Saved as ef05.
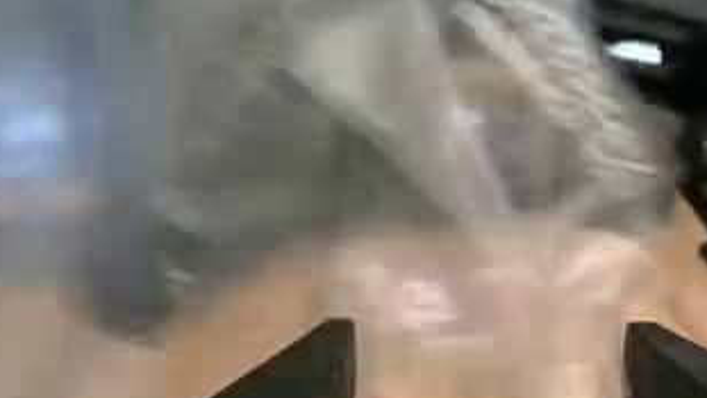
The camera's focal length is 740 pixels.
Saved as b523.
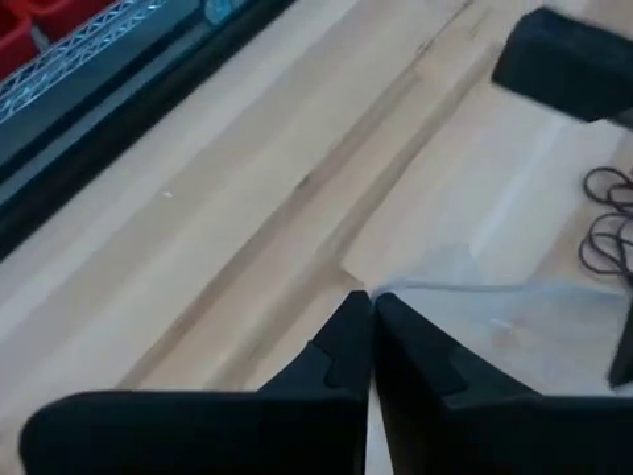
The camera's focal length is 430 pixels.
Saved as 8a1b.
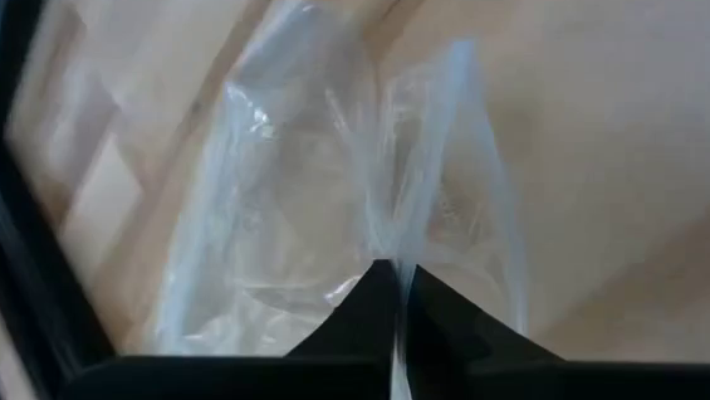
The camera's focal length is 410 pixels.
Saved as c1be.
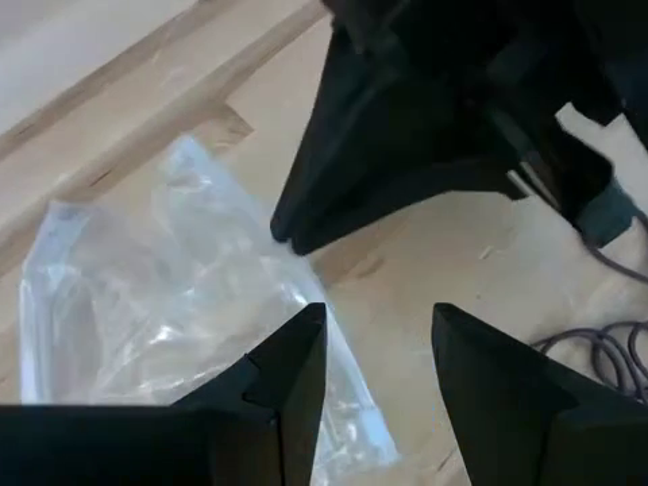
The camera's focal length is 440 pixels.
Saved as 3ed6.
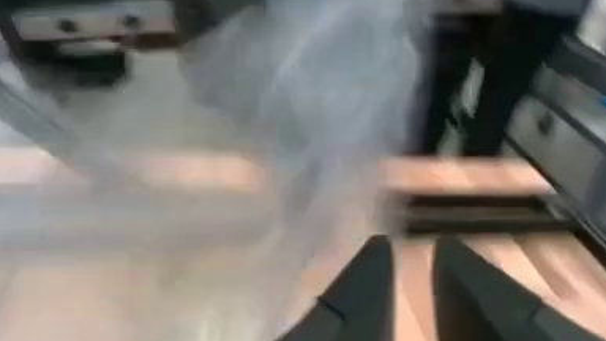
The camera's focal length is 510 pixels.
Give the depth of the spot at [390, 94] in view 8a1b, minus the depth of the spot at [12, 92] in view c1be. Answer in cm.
-9.2
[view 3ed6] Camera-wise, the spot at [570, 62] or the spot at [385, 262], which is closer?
spot at [385, 262]
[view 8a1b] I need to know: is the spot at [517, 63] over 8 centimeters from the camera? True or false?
True.
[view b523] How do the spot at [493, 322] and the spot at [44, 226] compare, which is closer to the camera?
spot at [493, 322]
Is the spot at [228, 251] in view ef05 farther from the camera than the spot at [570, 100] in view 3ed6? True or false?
False.
